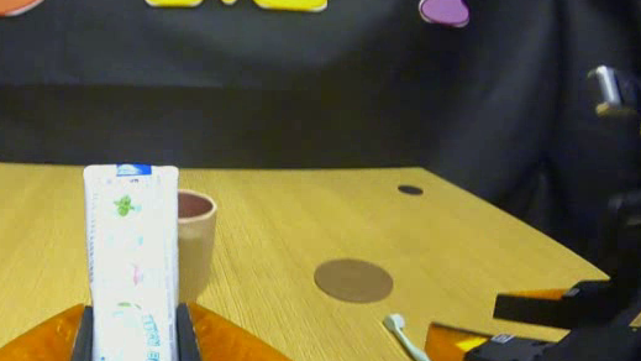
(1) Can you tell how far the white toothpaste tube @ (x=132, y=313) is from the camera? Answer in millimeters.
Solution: Maybe 105 mm.
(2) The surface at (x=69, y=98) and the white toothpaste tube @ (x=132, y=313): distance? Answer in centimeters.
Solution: The distance is about 61.1 cm.
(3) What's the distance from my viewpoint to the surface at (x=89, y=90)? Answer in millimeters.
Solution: Its depth is about 562 mm.
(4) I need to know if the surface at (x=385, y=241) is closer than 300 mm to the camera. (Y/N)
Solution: N
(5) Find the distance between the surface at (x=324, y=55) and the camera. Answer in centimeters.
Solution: It's about 69.8 cm away.
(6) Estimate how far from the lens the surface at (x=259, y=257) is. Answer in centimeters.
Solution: The surface at (x=259, y=257) sits about 41.0 cm away.
